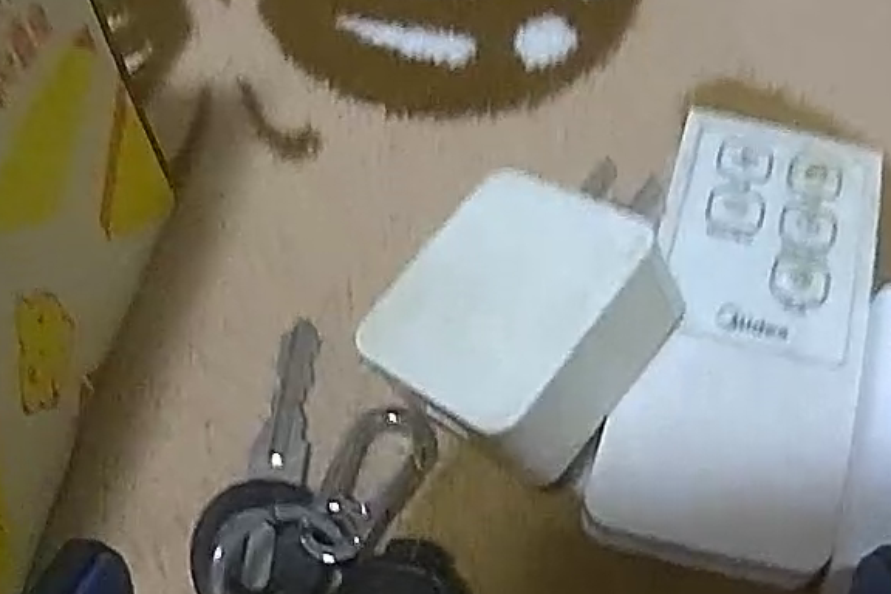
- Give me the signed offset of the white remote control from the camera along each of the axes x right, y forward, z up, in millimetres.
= (44, 174, -32)
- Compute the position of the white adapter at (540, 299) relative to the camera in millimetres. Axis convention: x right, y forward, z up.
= (10, 172, -2)
